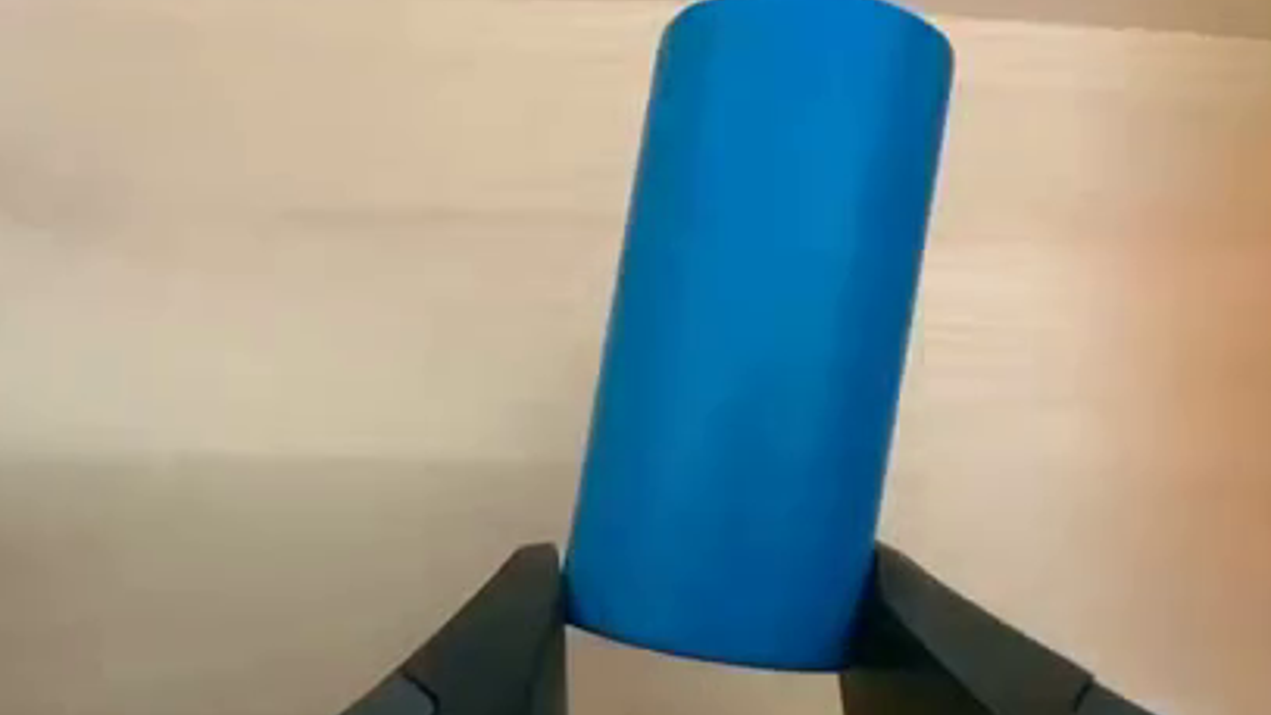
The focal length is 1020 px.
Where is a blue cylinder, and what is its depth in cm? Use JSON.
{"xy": [801, 88], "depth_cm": 9.4}
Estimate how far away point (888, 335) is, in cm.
9.7
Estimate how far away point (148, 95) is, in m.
0.191
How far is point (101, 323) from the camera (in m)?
0.186
